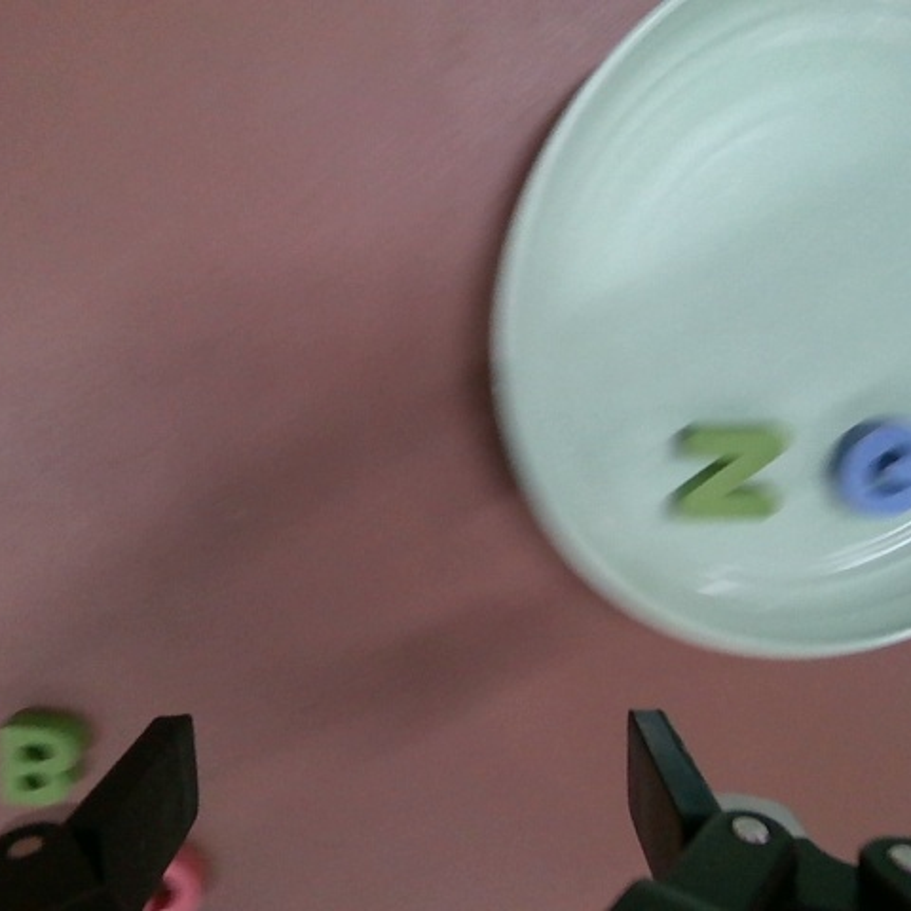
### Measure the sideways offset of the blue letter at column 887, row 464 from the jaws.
Right: 14.6 cm

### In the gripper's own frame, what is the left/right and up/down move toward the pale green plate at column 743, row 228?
Right: 9.2 cm and up: 12.0 cm

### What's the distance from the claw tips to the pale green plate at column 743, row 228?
16.2 cm

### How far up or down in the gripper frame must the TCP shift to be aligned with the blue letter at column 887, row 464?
Up: 5.0 cm

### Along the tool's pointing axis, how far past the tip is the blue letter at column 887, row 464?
7.0 cm

